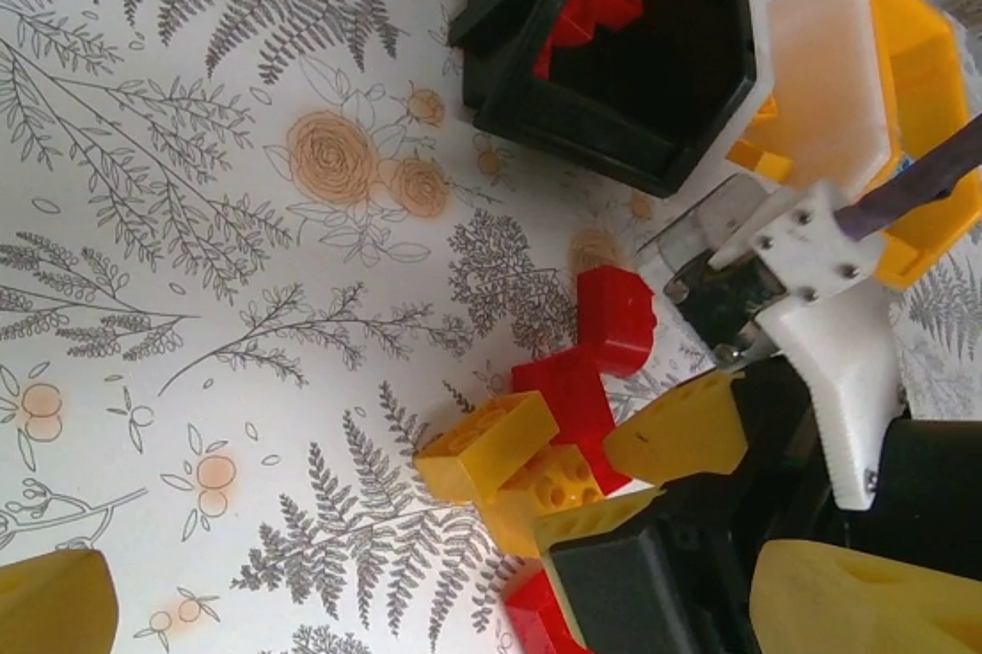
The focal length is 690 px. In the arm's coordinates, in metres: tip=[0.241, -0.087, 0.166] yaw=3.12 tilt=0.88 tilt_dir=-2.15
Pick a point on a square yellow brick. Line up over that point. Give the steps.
Square yellow brick: at (462, 468)
Spot straight below the gripper: (168, 539)
Gap right in the picture ≈ 0.093 m
Gap up in the picture ≈ 0.023 m
Picture right, in the arm's axes = (cos(yaw), sin(yaw)) = (cos(3.12), sin(3.12)) = (-1.000, 0.022)
Picture up, in the arm's axes = (-sin(yaw), cos(yaw)) = (-0.022, -1.000)
Move = gap right × picture right + gap up × picture up = 0.093 × (-1.000, 0.022) + 0.023 × (-0.022, -1.000) = (-0.094, -0.021) m
Target = tip + move = (0.241, -0.087) + (-0.094, -0.021) = (0.147, -0.108) m
Length of the move = √((-0.094)² + (-0.021)²) = 0.096 m
Lined up already (within 0.02 m)? 0.096 ≥ 0.02, so no
